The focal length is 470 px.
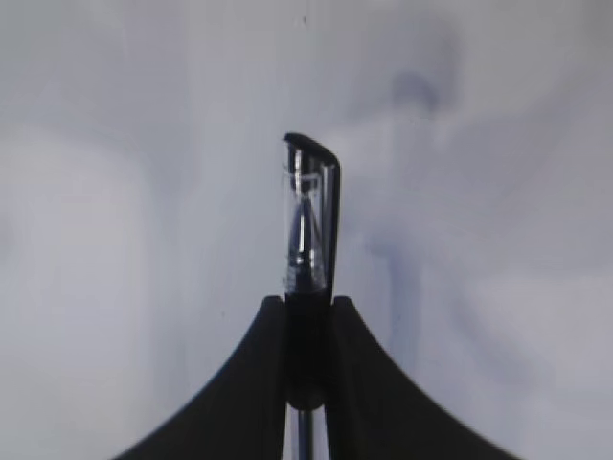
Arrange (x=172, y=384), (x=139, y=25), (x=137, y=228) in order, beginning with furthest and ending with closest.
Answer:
(x=172, y=384) → (x=137, y=228) → (x=139, y=25)

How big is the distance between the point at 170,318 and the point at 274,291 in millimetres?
40

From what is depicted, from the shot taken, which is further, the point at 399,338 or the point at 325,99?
the point at 399,338

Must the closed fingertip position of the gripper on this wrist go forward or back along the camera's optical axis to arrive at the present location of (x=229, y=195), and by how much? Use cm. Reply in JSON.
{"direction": "forward", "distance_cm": 4.1}

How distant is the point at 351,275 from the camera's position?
0.575 ft

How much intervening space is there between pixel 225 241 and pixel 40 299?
0.226 feet

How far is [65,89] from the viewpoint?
146 mm

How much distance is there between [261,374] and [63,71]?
11.5cm

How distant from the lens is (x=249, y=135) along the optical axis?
0.511 feet

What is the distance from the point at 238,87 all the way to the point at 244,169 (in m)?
0.03

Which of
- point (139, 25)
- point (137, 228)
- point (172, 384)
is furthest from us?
point (172, 384)

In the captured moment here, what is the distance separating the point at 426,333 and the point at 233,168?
0.10 metres

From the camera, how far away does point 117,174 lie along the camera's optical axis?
0.16 meters

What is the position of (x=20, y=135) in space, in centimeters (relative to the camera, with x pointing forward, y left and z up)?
(14.9, 9.1, 2.4)

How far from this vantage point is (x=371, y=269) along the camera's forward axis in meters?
0.17

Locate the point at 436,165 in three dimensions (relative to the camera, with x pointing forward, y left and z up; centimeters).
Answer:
(16.4, -4.5, 1.6)

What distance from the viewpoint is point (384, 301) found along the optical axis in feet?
0.59

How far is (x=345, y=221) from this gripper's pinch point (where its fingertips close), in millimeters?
54

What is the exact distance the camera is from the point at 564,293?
18.5 centimetres

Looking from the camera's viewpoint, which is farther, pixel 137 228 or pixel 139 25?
pixel 137 228

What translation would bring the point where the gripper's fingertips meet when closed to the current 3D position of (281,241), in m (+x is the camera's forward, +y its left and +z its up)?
(0.048, 0.009, 0.015)

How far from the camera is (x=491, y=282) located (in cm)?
18.1

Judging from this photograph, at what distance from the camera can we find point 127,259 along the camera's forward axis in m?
0.17

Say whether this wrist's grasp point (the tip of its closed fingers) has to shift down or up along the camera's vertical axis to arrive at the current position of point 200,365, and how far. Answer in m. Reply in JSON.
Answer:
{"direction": "down", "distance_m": 0.034}

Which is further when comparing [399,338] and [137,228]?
[399,338]

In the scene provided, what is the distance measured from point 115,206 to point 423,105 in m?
0.11

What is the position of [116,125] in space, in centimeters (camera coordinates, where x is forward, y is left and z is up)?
(15.1, 6.1, 2.8)
